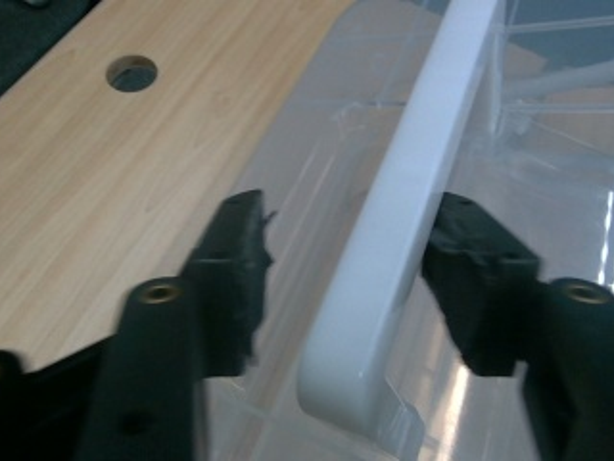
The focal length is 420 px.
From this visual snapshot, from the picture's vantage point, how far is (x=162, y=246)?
1.127ft

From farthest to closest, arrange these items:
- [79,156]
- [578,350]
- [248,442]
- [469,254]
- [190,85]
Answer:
[190,85] → [79,156] → [248,442] → [469,254] → [578,350]

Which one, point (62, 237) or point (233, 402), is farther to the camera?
point (62, 237)

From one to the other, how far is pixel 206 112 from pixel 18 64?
1169mm

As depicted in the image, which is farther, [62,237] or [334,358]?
[62,237]

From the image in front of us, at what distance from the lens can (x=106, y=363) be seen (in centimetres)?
6.0

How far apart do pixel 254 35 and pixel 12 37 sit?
1219mm

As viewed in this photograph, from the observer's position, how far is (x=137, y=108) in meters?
0.40

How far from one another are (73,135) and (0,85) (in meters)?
1.09

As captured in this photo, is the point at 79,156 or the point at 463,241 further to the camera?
the point at 79,156

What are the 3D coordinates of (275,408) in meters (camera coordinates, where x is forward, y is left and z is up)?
(0.298, 0.022, -0.127)

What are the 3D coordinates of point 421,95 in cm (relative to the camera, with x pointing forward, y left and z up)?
(11.4, -3.2, 3.7)

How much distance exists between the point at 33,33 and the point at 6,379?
5.182 ft

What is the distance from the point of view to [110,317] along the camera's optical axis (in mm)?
318

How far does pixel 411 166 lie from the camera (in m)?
0.10

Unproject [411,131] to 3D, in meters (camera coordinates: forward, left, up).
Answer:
(0.105, -0.027, 0.025)

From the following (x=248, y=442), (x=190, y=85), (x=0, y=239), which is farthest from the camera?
(x=190, y=85)

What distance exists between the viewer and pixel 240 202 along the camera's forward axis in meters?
0.11

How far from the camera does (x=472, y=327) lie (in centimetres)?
8.0

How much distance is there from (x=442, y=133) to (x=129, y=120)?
0.36 meters

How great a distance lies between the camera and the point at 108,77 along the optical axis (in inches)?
16.28

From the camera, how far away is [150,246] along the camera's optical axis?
34.3 cm

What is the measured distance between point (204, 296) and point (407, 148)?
59mm
